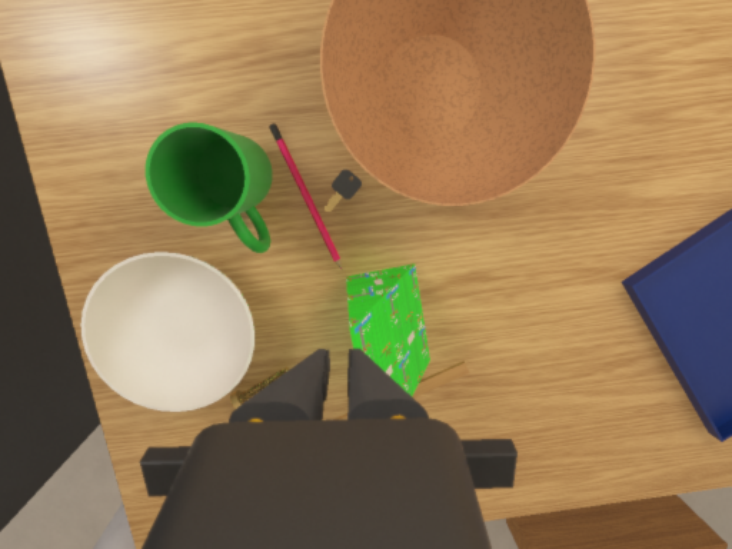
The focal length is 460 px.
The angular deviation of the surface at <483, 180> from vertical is 21 deg.
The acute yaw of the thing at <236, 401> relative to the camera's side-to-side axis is 31 deg.
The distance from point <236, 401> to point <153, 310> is 119 millimetres.
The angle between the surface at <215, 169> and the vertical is 90 deg.
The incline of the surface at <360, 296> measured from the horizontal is 90 deg.
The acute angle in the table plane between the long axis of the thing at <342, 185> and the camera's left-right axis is 50 deg.
